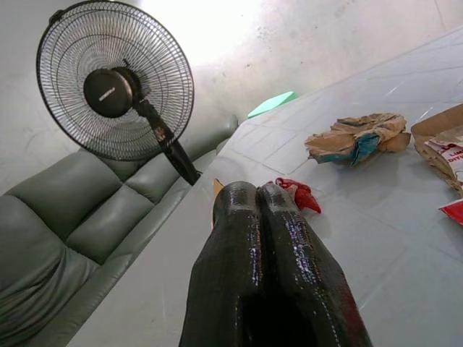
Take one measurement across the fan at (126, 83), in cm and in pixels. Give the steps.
True size ≈ 41.4 cm
Edges: (104, 157), (148, 15)
Size in pixels = √((148 − 104)² + (157 − 15)²) = 149 px
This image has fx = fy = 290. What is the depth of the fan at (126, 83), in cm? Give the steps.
Depth = focal length × true size / size in pixels = 290 × 41.4 / 149 = 80.6 cm
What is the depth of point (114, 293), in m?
0.408
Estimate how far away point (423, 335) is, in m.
0.167
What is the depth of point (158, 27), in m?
0.737
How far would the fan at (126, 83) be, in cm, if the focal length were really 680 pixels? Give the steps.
Depth = focal length × true size / size in pixels = 680 × 41.4 / 149 = 188.9 cm
